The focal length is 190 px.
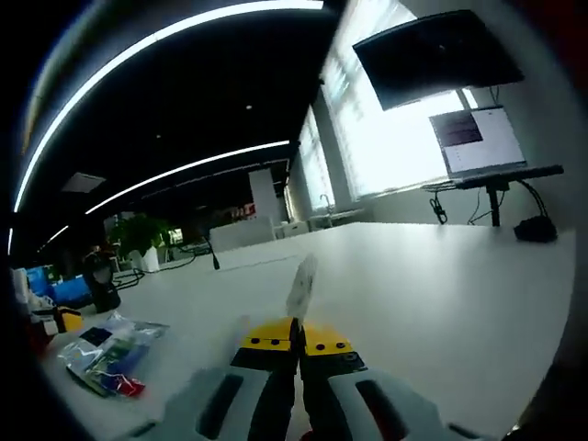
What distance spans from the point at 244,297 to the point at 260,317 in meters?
0.088

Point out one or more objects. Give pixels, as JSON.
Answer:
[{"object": "laptop", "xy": [478, 142]}, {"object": "wall monitor", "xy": [436, 60]}]

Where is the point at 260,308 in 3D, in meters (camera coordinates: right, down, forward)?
(-0.059, 0.108, 0.237)

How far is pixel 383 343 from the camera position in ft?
0.406

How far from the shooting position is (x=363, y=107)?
152.3 centimetres

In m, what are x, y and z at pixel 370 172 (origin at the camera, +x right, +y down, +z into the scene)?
(0.636, -0.524, 1.762)

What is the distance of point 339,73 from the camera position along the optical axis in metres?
1.690

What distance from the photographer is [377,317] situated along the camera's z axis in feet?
0.535

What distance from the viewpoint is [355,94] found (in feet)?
5.140

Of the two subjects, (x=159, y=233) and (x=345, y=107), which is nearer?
(x=159, y=233)

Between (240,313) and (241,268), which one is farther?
(241,268)

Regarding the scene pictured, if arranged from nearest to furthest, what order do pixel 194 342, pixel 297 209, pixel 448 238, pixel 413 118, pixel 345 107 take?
pixel 194 342
pixel 448 238
pixel 413 118
pixel 345 107
pixel 297 209

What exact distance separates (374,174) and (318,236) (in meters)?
1.179

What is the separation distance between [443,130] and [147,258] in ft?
4.466

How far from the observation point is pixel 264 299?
0.862 feet

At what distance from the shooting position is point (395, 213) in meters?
1.455

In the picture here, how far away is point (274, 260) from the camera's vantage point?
1.780 ft

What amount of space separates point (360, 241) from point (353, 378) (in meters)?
0.511
